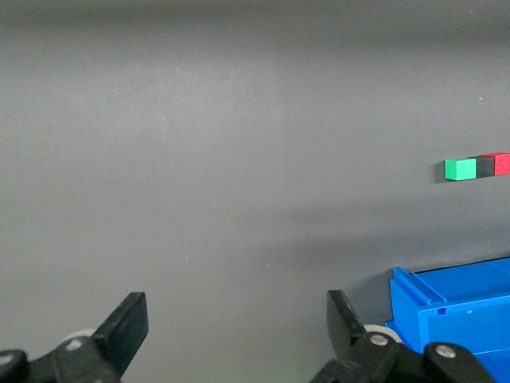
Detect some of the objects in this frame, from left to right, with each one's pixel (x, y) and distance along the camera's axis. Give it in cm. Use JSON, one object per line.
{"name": "green cube", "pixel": [463, 168], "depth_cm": 54.9}
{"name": "blue plastic bin", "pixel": [468, 306], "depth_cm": 46.9}
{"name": "black cube", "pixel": [485, 167], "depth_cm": 54.8}

